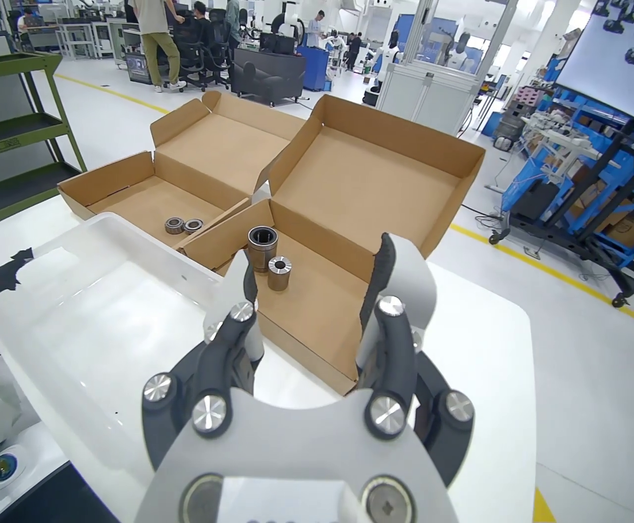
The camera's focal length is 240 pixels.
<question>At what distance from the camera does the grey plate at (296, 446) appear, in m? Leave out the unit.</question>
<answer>0.052</answer>
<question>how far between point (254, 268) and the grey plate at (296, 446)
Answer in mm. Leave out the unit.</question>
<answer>387</answer>
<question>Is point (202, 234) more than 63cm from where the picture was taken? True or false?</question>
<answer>False.</answer>
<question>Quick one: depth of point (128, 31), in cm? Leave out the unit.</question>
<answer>265.0</answer>
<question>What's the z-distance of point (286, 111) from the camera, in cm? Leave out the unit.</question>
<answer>306.0</answer>
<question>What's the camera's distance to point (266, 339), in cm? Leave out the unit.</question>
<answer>35.2</answer>
